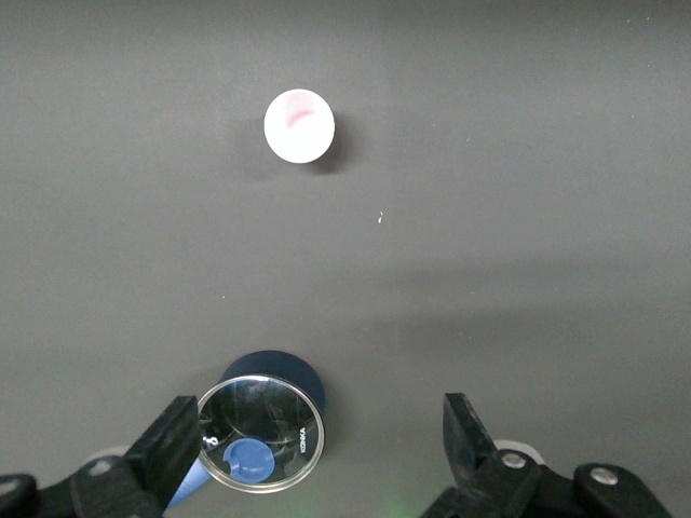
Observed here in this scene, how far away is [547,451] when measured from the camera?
2.076ft

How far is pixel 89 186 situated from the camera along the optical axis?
548 mm

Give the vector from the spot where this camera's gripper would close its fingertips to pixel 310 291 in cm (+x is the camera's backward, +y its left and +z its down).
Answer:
(-41.4, 4.3, -2.3)

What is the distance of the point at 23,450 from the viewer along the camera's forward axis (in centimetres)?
64.0

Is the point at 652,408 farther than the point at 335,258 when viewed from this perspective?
Yes

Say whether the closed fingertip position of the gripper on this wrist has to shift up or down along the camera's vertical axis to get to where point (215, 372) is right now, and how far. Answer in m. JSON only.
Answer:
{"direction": "down", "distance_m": 0.097}

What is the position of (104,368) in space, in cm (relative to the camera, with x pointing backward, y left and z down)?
(-60.8, 35.9, 15.4)

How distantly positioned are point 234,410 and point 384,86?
1.517ft

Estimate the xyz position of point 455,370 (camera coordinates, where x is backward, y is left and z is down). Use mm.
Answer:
(-604, -153, 155)

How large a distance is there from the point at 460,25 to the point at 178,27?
1.123 feet

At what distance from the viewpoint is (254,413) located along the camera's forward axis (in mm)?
559

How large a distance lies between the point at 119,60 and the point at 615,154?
63.9cm

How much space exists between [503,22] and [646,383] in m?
0.540

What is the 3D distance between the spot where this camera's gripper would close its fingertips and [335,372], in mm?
453

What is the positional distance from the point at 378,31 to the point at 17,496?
0.541 m

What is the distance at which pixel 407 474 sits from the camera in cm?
64.4

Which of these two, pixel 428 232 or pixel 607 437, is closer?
pixel 428 232

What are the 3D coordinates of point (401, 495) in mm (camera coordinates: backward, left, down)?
(-653, -82, 366)

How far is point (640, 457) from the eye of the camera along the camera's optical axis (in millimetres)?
634

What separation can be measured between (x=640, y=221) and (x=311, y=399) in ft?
1.621

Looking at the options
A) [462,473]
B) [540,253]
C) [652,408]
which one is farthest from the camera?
[652,408]

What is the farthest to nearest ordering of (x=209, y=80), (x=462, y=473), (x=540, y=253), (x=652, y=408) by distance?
(x=652, y=408), (x=540, y=253), (x=209, y=80), (x=462, y=473)

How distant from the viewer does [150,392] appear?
2.020 feet

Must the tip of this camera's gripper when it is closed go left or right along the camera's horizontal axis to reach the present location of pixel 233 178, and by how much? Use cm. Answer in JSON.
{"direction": "left", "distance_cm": 14.0}

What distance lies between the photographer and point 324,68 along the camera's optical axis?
0.515 meters

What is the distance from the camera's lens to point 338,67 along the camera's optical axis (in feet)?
1.687

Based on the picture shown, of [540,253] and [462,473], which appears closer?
[462,473]
